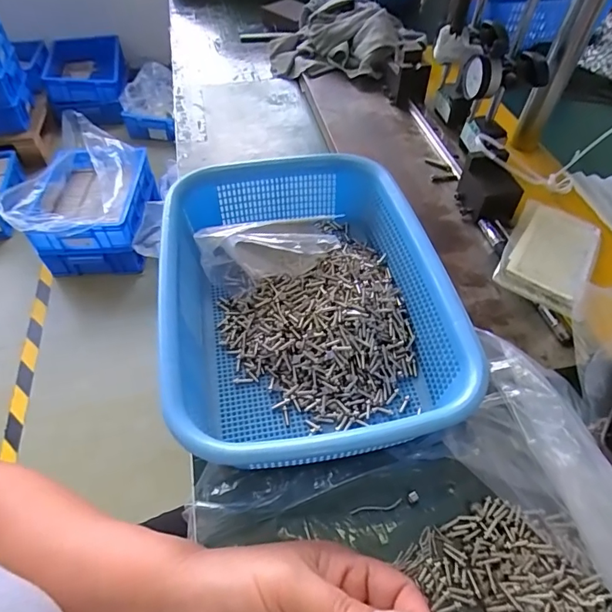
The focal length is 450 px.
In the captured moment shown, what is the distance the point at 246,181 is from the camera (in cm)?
44.5

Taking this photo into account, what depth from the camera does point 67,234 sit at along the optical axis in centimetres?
139.8

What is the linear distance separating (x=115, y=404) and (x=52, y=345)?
1.173 feet

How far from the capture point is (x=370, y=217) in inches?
17.38

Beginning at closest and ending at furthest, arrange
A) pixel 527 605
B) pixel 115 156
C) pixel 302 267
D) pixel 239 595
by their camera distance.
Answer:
1. pixel 239 595
2. pixel 527 605
3. pixel 302 267
4. pixel 115 156

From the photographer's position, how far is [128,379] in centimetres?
125.2

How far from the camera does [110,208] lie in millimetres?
1387

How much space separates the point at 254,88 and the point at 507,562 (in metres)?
0.68

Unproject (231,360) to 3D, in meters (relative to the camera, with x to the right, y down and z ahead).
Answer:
(-0.063, 0.046, 0.376)

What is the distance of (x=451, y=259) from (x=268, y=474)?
254mm

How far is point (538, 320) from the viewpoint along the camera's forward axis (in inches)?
14.90

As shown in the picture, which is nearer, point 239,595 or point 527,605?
point 239,595

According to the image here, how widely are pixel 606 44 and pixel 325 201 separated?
1.889 ft

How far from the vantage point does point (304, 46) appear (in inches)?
27.06

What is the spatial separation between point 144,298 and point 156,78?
41.17 inches

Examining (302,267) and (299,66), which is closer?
(302,267)

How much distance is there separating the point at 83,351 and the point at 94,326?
0.343 feet

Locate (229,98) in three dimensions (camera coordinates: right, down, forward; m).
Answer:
(-0.115, -0.313, 0.678)

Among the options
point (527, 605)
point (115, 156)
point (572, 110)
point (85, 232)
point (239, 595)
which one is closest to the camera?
point (239, 595)

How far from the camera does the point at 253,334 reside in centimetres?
38.0

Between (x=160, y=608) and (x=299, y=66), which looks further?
(x=299, y=66)

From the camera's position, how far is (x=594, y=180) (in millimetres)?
499

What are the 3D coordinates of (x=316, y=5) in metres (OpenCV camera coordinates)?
(0.016, -0.473, 0.708)
